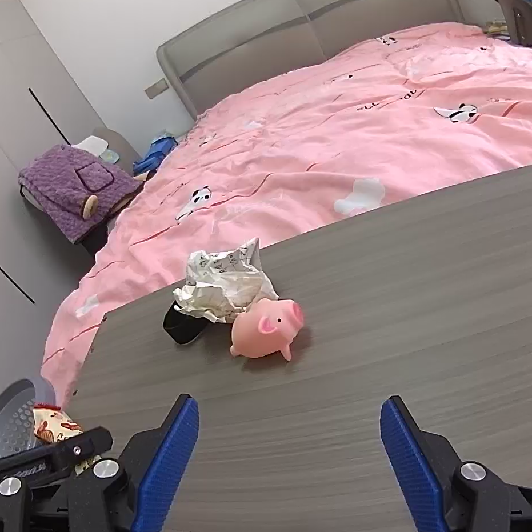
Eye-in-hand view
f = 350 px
**Question:** Let me know whether the pink toy pig exceeds 3 centimeters in width.
**Answer:** Yes

**Question:** Which is further into the scene, the paper @ column 224, row 283 or the pink toy pig?
**Answer:** paper

